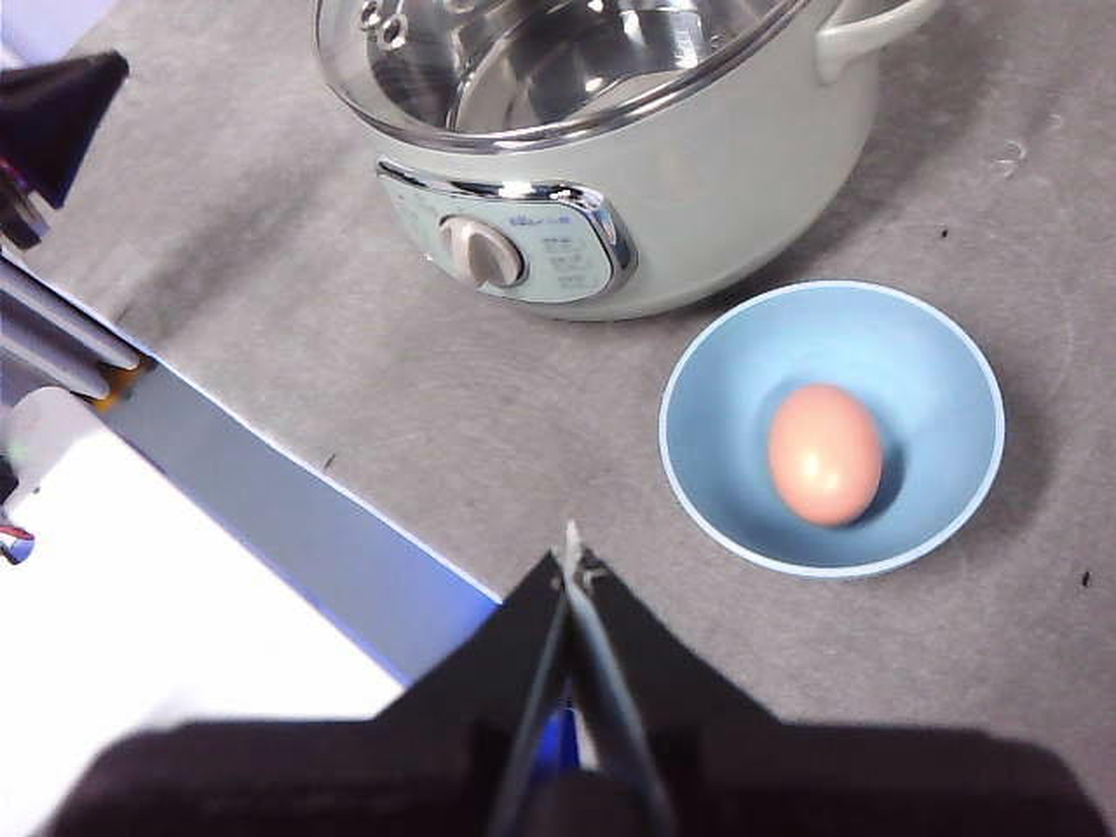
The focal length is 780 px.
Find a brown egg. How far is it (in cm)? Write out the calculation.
Pixel: (827, 452)
Opposite edges: (825, 384), (825, 525)
Size in the image = 525 - 384 = 141 px
True size ≈ 5.7 cm
Distance from the camera = focal length * true size / size in the image = 780 * 5.7 / 141 = 31.5 cm
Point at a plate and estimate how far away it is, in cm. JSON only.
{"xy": [733, 471], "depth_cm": 33.4}
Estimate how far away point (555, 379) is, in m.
0.403
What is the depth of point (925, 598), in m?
0.305
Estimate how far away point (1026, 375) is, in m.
0.332
